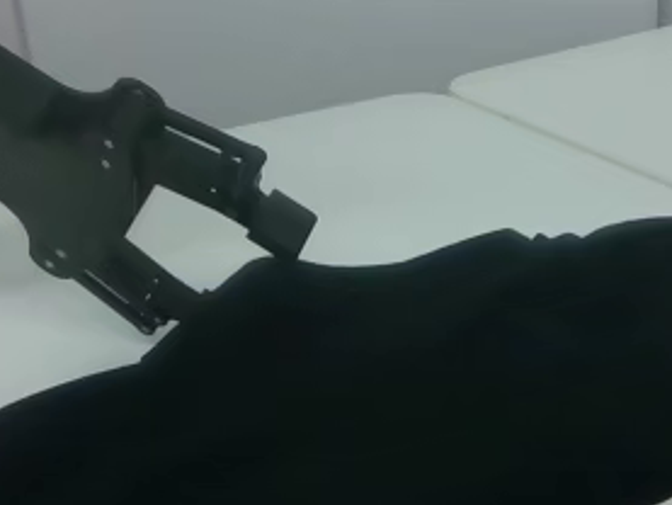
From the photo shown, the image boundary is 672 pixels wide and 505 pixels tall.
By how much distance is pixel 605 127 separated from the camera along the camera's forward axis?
2.457 feet

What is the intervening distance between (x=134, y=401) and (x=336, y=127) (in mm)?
331

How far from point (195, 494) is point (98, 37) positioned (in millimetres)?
460

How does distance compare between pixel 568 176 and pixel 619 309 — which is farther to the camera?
pixel 568 176

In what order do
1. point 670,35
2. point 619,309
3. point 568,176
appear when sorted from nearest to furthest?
point 619,309
point 568,176
point 670,35

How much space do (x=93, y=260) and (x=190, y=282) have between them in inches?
3.23

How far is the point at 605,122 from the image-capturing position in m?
0.757

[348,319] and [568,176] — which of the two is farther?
[568,176]

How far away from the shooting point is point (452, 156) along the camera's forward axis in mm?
729

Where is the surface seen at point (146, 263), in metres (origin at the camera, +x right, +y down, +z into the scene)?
(-0.070, 0.004, 0.544)

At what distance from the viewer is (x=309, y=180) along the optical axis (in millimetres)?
715

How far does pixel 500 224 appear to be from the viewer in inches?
25.09

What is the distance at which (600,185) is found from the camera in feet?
2.208

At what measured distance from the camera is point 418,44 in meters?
0.908

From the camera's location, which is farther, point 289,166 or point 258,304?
point 289,166

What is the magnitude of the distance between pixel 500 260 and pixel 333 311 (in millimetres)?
75

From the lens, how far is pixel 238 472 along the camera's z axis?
1.464 ft

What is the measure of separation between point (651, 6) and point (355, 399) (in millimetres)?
547

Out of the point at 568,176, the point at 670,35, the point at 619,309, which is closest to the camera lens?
the point at 619,309

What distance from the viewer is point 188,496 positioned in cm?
43.6

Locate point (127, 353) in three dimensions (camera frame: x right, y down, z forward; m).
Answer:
(-0.078, 0.038, 0.547)

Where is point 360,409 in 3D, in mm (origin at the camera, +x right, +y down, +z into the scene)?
(8, 51, 479)

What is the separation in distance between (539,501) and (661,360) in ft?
0.320
